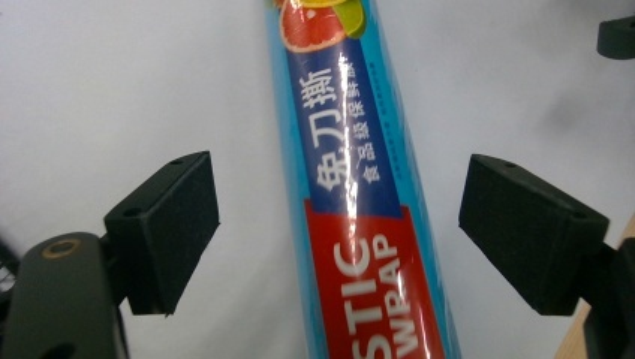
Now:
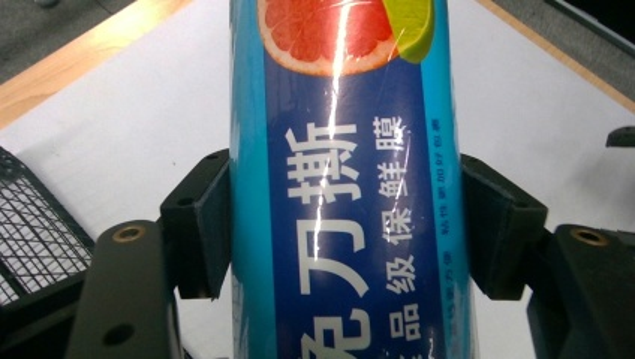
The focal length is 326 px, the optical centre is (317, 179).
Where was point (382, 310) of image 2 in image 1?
moved
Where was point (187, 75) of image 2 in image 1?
out of view
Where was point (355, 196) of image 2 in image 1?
moved
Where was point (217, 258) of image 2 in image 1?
on the gripper
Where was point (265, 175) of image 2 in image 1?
moved
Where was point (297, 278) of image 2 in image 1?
moved
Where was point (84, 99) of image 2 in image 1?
out of view
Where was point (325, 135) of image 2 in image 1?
moved
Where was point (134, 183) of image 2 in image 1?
out of view
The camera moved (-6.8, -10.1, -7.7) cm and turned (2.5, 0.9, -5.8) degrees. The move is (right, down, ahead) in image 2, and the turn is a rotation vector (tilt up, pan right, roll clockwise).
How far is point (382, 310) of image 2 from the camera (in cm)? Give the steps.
Same point in image 1: it moved, so can't triangulate
Depth: about 7.0 cm
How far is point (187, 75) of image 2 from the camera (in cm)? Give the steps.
Same point in image 1: out of view, so can't triangulate
Depth: about 31.1 cm
